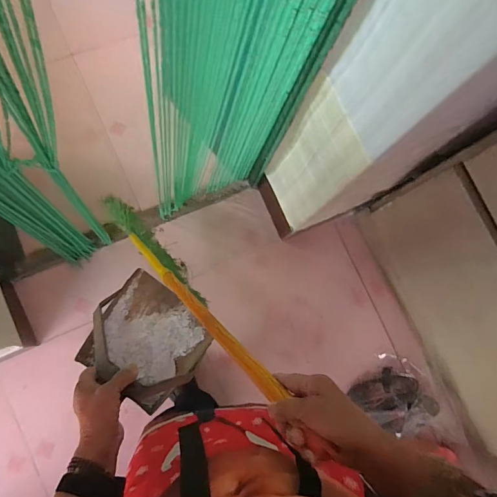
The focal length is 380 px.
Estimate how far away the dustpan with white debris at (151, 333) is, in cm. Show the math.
Opposite edges: (98, 304), (187, 382)
Actual size ≈ 30.7 cm
Size in the image = sqrt((187 - 98)^2 + (382 - 304)^2) = 118 px
Distance = focal length * actual size / size in the image = 380 * 30.7 / 118 = 98.9 cm
